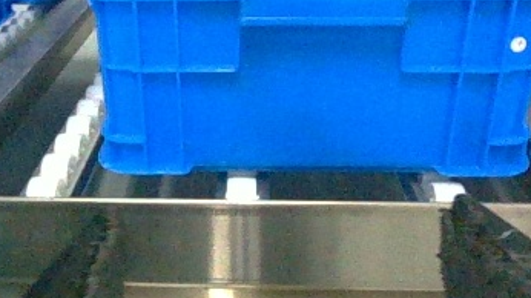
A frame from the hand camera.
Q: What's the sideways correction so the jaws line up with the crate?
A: right by 5.6 centimetres
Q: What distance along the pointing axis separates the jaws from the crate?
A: 28.6 centimetres
